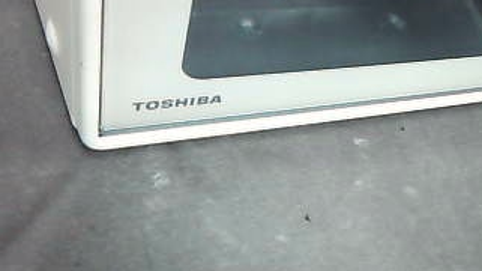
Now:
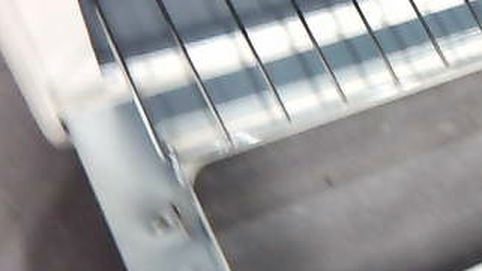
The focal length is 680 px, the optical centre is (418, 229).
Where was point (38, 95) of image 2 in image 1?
[92, 105]
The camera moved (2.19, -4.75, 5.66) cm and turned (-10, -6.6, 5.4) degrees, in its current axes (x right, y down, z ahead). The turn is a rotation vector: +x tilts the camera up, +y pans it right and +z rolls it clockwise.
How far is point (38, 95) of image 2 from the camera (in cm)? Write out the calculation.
Same point in image 1: (92, 105)
Lens distortion: small
Corrected for the turn = (92, 105) rotated by (10, 6.6, -5.4) degrees = (157, 15)
Parallax in x = 157 − 38 = 119 px
Pixels from centre = 157 − 418 = -261 px
Depth = (focal length × move right − pixels from centre × move ahead) / parallax = (680 × 2.19 − (-261) × 5.66) / 119 = (1489.2 − (-1477.26)) / 119 = 2966.46 / 119 = 24.9 cm
